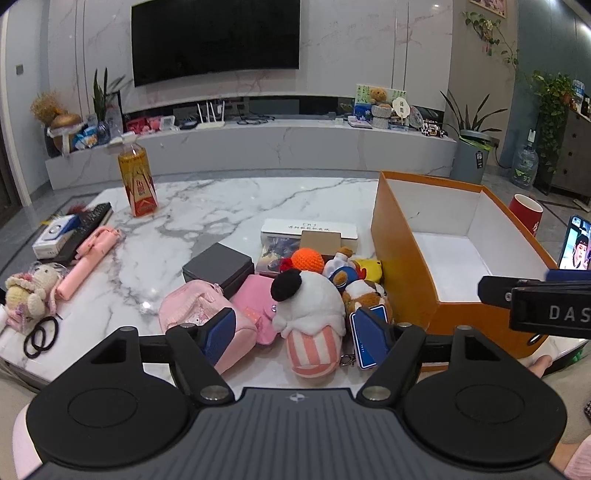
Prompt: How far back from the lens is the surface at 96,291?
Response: 0.33 metres

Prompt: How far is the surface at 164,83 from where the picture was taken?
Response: 1.51 metres

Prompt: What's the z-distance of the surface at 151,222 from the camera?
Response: 0.48 metres

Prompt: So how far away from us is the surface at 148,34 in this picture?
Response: 1.20 metres

